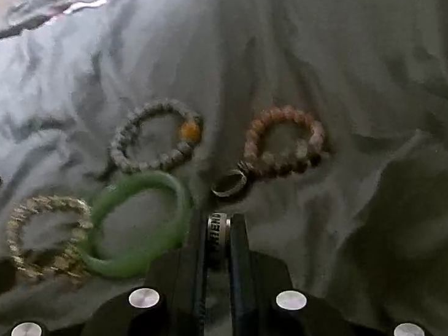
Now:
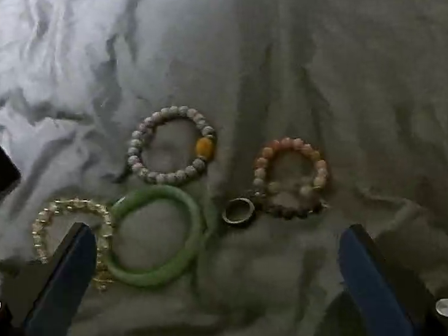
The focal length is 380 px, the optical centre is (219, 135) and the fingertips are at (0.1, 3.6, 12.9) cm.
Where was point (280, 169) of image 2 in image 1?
[272, 141]
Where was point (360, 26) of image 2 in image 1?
[340, 6]
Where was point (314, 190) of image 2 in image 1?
[311, 149]
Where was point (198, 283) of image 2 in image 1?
[186, 261]
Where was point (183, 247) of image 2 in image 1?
[167, 226]
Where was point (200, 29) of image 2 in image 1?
[181, 35]
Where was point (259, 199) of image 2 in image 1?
[251, 168]
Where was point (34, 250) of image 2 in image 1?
[6, 247]
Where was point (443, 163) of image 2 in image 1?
[447, 94]
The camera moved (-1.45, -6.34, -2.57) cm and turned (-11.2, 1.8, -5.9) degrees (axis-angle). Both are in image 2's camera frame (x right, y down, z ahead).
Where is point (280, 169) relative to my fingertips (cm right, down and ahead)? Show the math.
Match in image 1: (272, 141)
Lens distortion: small
With the camera's turn undone = (272, 141) rotated by (11.2, -1.8, 5.9) degrees = (264, 71)
Parallax in y = 71 - 169 = -98 px
Pixels from centre = 71 - 135 = -64 px
Depth = (focal length · move down - pixels from centre · move ahead) / parallax = (380 · (-6.34) - (-64) · (-2.57)) / (-98) = (-2409.2 - 164.48) / (-98) = -2573.68 / (-98) = 26.3 cm
Right of the camera = (x - centre x) · depth / focal length = (280 - 219) · 26.3 / 380 = 4.2 cm
Down from the camera = (y - centre y) · depth / focal length = (169 - 135) · 26.3 / 380 = 2.4 cm
From the fingertips = (right, down, depth) - fingertips = (4.2, 2.4, 26.3) - (0.1, 3.6, 12.9) = (4.1, -1.2, 13.4) cm
If I closed now, would that point be between the fingertips? no
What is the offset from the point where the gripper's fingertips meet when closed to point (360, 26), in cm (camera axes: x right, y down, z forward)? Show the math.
Match in image 1: (340, 6)
Lens distortion: significant, but it mostly cancels in the depth
With the camera's turn undone = (340, 6) rotated by (11.2, -1.8, 5.9) degrees = (355, -68)
Parallax in y = -68 - 26 = -94 px
Pixels from centre = -68 - 135 = -203 px
Depth = (focal length · move down - pixels from centre · move ahead) / parallax = (380 · (-6.34) - (-203) · (-2.57)) / (-94) = (-2409.2 - 521.71) / (-94) = -2930.91 / (-94) = 31.2 cm
Right of the camera ≈ 12.5 cm
Down from the camera ≈ -9.7 cm
From the fingertips = (right, down, depth) - fingertips = (12.5, -9.7, 31.2) - (0.1, 3.6, 12.9) = (12.4, -13.3, 18.3) cm
If I closed now, would that point be between the fingertips? no
